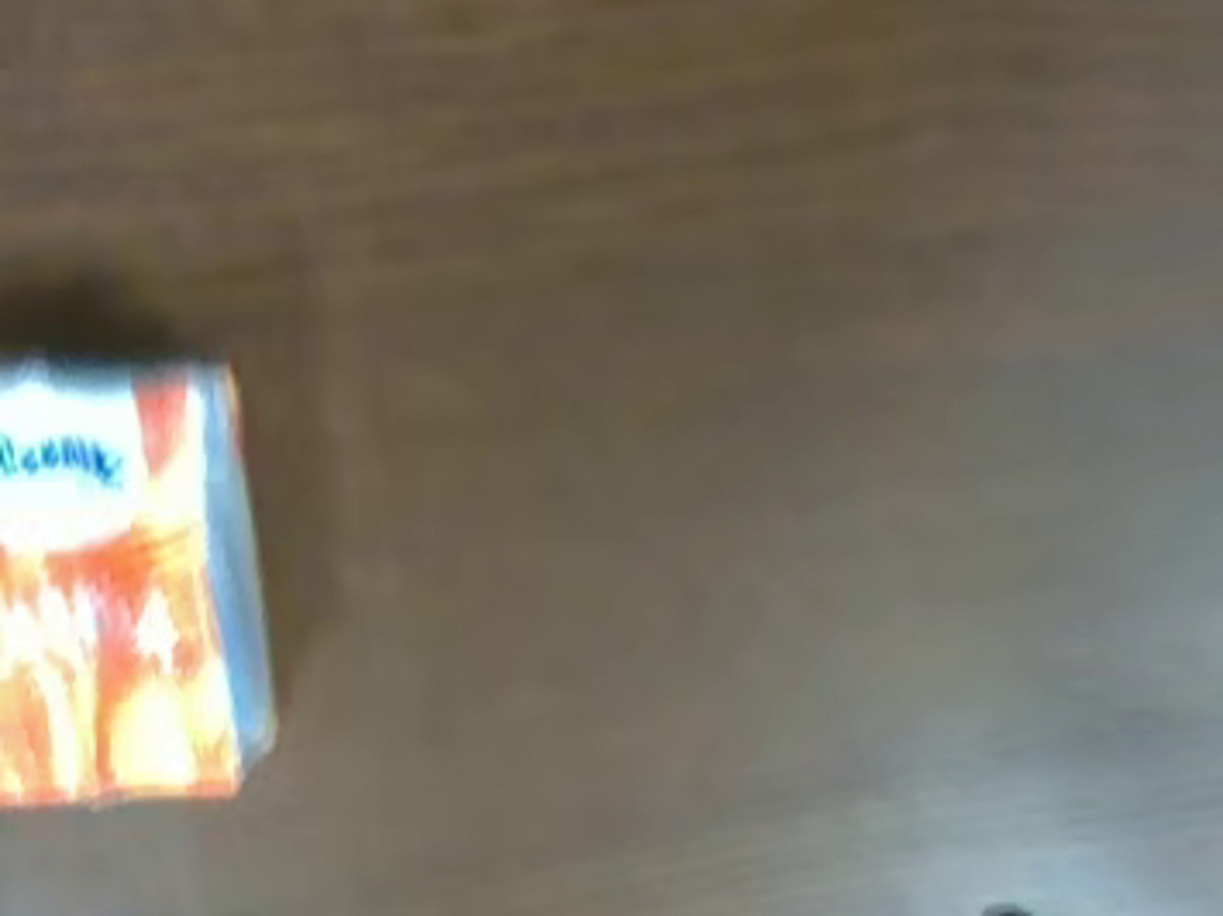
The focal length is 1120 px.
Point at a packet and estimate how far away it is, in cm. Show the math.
Position in the image: (63, 459)
Edge pixels: (51, 363), (113, 800)
Size in the image = sqrt((113 - 51)^2 + (800 - 363)^2) = 441 px
Actual size ≈ 7.8 cm
Depth = focal length * actual size / size in the image = 1120 * 7.8 / 441 = 19.8 cm
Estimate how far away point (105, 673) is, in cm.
19.4
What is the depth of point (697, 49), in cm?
19.8
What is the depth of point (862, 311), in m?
0.217
